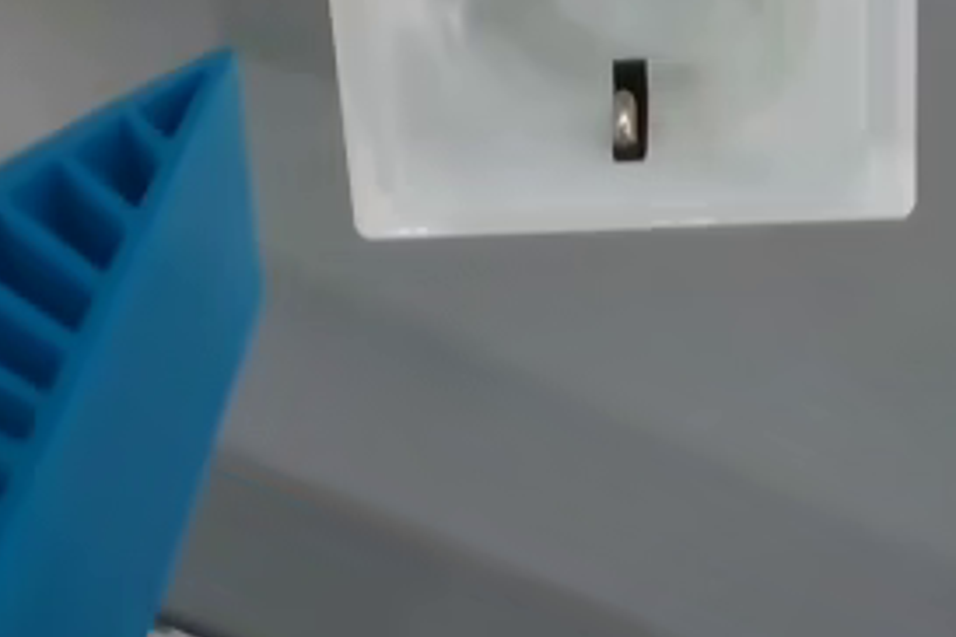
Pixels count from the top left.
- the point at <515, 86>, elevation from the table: 44 mm
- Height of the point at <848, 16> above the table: 49 mm
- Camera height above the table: 250 mm
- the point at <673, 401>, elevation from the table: 0 mm
